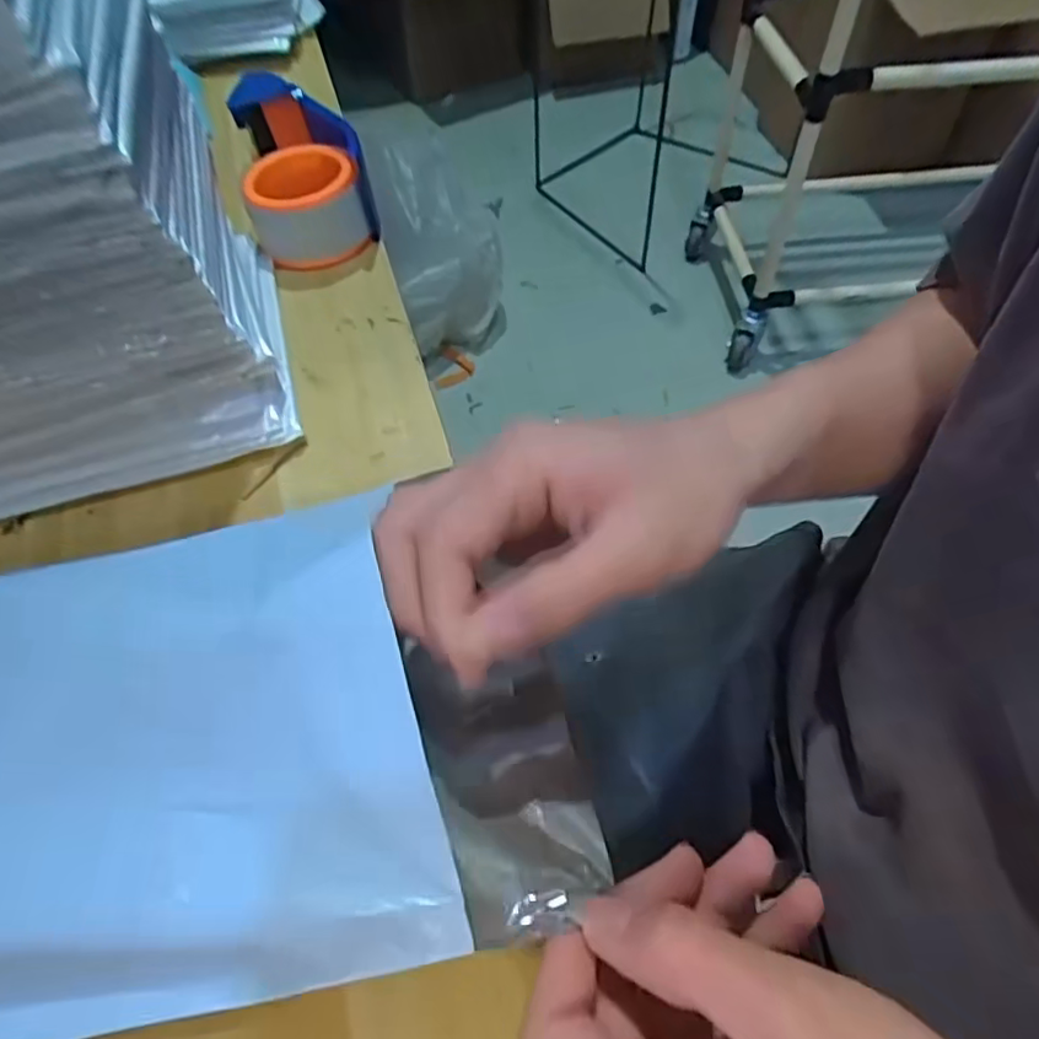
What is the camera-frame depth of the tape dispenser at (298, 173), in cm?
45.1
